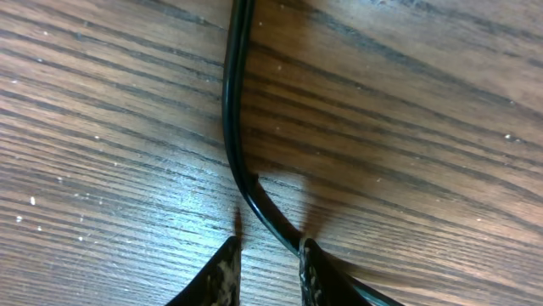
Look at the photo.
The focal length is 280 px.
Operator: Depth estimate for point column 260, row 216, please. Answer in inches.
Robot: 3.6 in.
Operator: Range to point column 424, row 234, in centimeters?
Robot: 9.7 cm.
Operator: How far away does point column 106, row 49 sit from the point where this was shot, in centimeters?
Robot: 6.9 cm.
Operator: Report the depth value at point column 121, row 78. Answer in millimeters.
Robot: 72 mm.
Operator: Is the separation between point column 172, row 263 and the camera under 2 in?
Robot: No.
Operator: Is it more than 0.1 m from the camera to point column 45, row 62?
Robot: No.
